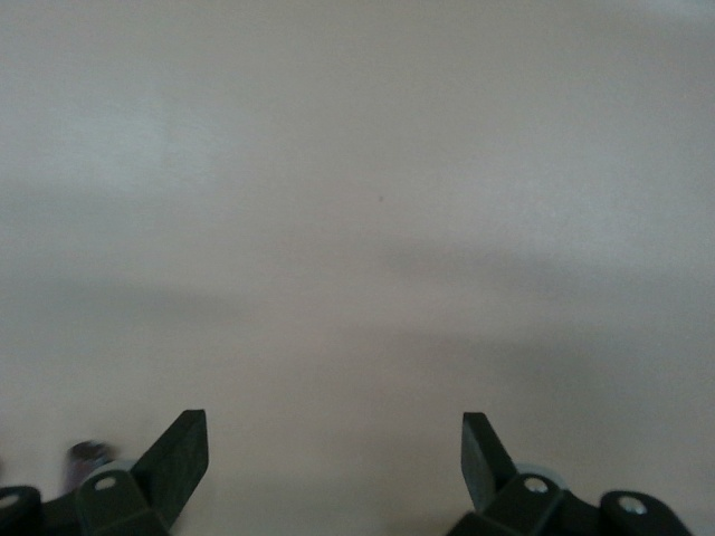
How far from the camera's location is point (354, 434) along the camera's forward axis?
1.380ft

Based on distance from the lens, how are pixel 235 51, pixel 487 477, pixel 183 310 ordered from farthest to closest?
pixel 183 310
pixel 235 51
pixel 487 477

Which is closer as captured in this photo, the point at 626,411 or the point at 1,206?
the point at 1,206

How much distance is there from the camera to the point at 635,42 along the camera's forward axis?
1.240 ft

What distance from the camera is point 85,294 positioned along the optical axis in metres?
0.386

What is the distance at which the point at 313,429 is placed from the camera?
0.417 metres

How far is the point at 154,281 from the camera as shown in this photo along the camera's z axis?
1.271ft

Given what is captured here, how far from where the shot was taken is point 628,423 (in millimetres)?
436

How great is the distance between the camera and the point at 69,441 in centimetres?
40.6

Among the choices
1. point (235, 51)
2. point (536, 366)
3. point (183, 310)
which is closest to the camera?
point (235, 51)

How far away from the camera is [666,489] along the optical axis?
45.1 centimetres

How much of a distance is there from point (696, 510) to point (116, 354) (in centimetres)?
61.0

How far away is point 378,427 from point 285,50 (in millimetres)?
352

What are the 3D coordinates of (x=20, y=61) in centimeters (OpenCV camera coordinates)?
(-27.9, -17.3, 35.4)

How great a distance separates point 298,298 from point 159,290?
0.412 ft

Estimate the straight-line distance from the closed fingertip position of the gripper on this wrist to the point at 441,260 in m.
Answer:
0.260

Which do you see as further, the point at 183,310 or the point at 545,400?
the point at 545,400

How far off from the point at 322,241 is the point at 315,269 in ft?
0.086

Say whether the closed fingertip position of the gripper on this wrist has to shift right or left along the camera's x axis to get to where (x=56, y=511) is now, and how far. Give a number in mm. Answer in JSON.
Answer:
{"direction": "left", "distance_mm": 61}

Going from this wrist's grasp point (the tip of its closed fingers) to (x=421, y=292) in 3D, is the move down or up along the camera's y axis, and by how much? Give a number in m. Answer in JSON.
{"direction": "up", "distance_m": 0.044}

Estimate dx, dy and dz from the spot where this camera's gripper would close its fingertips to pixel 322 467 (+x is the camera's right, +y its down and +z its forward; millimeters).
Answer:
(-28, 129, 260)

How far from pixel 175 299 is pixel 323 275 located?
0.135m

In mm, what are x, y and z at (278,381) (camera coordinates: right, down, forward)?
(-78, 102, 408)

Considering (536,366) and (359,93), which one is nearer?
(359,93)

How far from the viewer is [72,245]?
1.242ft

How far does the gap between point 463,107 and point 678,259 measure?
255mm

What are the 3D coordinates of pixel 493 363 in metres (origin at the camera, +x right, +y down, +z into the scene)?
(0.128, 0.088, 0.417)
